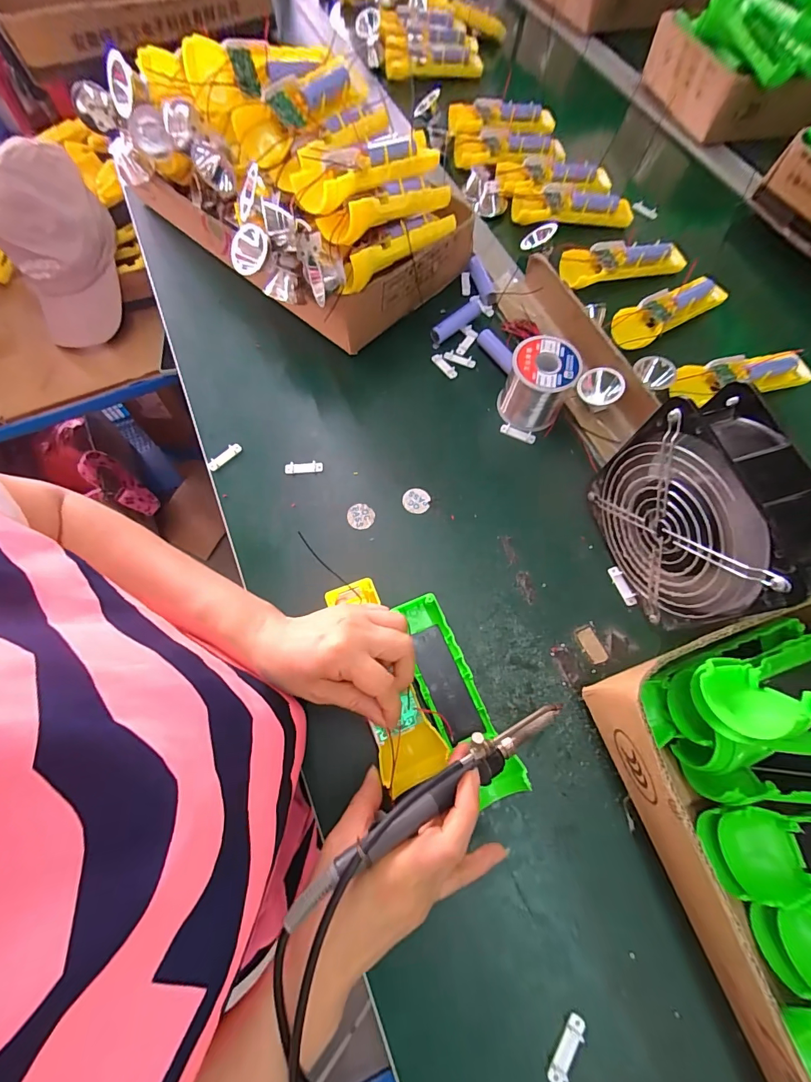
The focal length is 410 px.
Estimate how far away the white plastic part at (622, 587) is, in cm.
37.6
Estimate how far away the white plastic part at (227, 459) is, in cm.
41.9
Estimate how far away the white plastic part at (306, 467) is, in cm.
41.6
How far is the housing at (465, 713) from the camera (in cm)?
33.1
